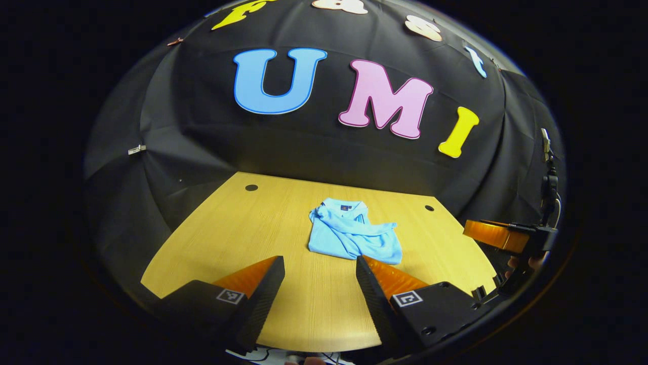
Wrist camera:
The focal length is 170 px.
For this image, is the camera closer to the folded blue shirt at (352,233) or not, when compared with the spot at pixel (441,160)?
yes
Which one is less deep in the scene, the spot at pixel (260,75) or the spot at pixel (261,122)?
the spot at pixel (260,75)
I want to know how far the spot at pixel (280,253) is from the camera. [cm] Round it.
36 cm
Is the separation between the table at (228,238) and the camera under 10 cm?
no
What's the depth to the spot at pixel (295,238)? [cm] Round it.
42 cm
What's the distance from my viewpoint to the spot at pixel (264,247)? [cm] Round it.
37 cm
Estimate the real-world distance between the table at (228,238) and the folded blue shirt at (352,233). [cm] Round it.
35 cm
